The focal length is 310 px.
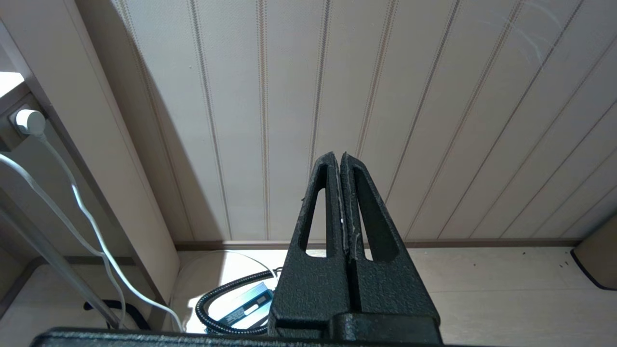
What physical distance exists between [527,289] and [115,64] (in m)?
1.52

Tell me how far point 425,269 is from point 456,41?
2.789 feet

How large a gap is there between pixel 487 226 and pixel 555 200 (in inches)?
9.38

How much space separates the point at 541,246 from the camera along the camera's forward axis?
4.239ft

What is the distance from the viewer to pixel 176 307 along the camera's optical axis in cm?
105.4

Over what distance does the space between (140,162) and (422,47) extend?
0.81 metres

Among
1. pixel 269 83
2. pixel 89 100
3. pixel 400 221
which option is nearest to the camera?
pixel 89 100

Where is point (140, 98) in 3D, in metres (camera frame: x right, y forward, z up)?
(-0.416, 0.758, 0.188)

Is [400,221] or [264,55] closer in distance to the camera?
[264,55]

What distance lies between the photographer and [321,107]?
2.614ft

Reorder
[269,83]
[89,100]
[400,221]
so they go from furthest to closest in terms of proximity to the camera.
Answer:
1. [400,221]
2. [269,83]
3. [89,100]

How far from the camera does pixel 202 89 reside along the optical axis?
74.9cm

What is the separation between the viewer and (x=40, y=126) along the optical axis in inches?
18.73

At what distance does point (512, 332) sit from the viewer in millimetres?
1067

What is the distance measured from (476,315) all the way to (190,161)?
3.618ft

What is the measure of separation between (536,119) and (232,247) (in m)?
1.08

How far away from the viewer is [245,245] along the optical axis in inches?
48.19

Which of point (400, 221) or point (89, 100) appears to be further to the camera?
point (400, 221)

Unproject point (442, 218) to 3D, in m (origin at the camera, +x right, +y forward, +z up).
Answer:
(0.493, 1.161, -0.164)

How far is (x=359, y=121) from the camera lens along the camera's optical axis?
0.83 metres

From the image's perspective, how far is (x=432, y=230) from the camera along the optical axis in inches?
47.95

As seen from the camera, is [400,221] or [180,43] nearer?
[180,43]

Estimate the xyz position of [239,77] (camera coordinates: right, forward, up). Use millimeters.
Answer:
(-167, 732, 229)
